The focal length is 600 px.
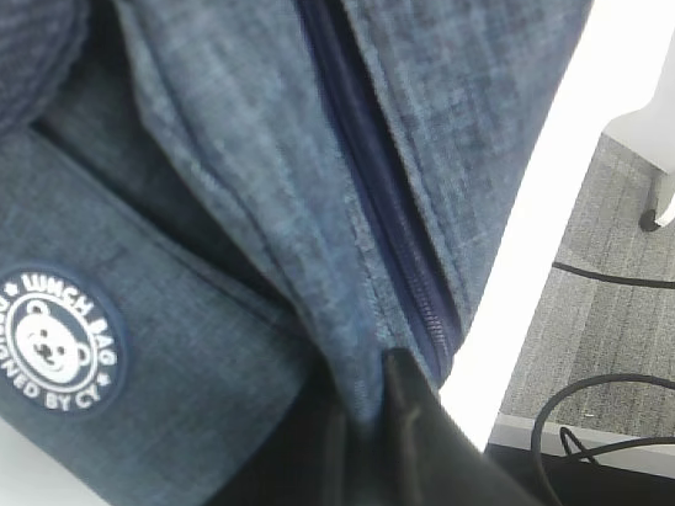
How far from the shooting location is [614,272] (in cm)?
139.2

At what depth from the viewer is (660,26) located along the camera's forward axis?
424 millimetres

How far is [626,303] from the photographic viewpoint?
135.7 cm

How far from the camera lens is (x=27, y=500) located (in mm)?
186

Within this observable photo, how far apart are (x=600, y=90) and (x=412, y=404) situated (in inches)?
13.21

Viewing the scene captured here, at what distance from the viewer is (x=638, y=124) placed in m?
1.422

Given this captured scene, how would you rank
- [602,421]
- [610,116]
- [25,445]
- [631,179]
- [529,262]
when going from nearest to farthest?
1. [25,445]
2. [529,262]
3. [610,116]
4. [602,421]
5. [631,179]

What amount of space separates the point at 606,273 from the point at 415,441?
1426 mm

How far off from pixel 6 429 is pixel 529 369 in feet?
3.686

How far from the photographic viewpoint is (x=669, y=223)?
4.979 feet

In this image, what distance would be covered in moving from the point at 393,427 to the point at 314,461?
0.015 m

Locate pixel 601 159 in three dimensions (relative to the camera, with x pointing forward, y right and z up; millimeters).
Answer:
(1516, 668, 237)

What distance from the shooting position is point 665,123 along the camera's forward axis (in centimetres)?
138.7

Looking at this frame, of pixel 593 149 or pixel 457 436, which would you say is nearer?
pixel 457 436

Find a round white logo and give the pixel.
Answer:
(54, 336)

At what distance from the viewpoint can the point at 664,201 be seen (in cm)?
147.8

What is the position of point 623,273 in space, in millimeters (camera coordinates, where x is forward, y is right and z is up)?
(1401, 666, -49)

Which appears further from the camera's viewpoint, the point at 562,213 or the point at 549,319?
the point at 549,319
